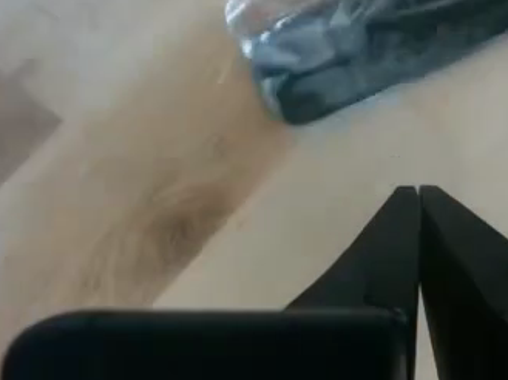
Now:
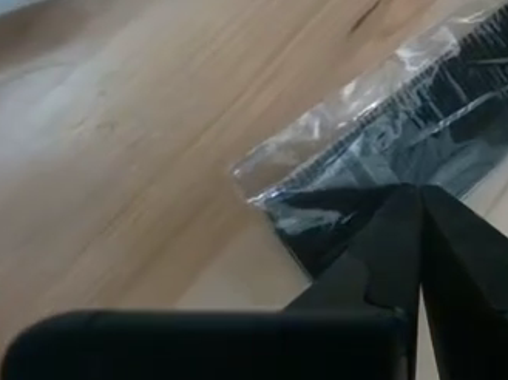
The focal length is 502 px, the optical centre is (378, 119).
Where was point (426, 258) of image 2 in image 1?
on the gripper
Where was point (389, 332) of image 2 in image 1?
on the gripper
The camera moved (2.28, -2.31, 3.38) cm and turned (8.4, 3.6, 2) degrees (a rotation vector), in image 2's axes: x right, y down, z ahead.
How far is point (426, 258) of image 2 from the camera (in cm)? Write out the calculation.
In image 1: it moves with the camera, so can't triangulate
Estimated depth ≈ 8.8 cm
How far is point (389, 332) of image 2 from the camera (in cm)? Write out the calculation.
In image 1: it moves with the camera, so can't triangulate
Estimated depth ≈ 3.4 cm
